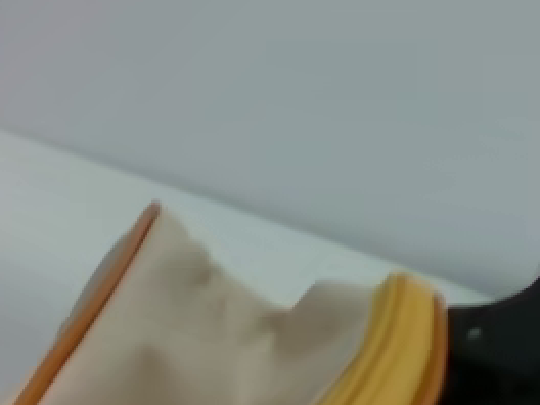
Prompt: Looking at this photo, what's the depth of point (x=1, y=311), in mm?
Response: roughly 556 millimetres

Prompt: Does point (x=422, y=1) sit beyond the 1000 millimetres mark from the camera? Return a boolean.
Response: false

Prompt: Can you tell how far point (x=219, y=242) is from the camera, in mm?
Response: roughly 754 millimetres

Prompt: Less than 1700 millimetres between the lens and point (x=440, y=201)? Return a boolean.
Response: true

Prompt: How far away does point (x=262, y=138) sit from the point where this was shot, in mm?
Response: roughly 836 millimetres

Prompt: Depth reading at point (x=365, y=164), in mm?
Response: roughly 823 millimetres

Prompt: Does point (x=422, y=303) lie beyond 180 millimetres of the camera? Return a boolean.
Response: true

